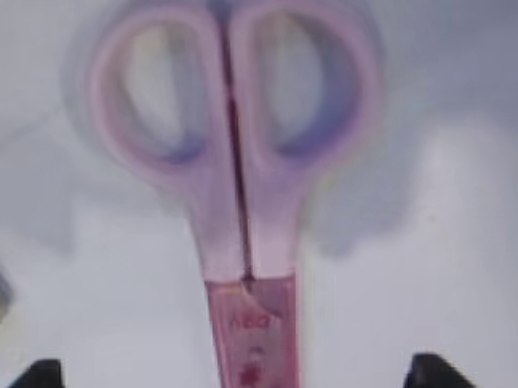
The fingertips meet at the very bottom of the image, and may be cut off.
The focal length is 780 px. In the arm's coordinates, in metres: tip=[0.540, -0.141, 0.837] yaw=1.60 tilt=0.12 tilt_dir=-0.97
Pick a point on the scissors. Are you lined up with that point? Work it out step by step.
Scissors: pixel (243, 184)
Where the gripper would land: (245, 255)
Offset right in the picture ≈ -0.001 m
Offset up in the picture ≈ 0.013 m
Picture right, in the arm's axes = (cos(yaw), sin(yaw)) = (cos(1.60), sin(1.60)) = (-0.029, 1.000)
Picture up, in the arm's axes = (-sin(yaw), cos(yaw)) = (-1.000, -0.029)
Move = offset right · picture right + offset up · picture up = -0.001 · (-0.029, 1.000) + 0.013 · (-1.000, -0.029) = (-0.013, -0.001) m
Goal = tip + move = (0.540, -0.141) + (-0.013, -0.001) = (0.527, -0.142) m
Distance to move = √((-0.013)² + (-0.001)²) = 0.013 m
Lined up (within 0.02 m)? 0.013 < 0.02, so yes
